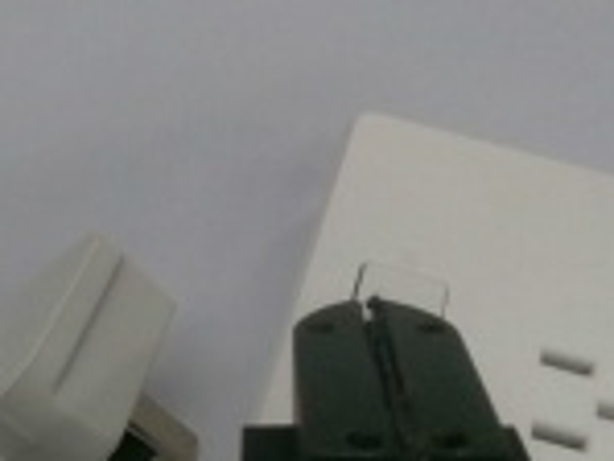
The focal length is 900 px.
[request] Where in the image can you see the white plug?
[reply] 51,380
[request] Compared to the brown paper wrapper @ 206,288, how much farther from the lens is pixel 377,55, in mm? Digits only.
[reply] not in frame
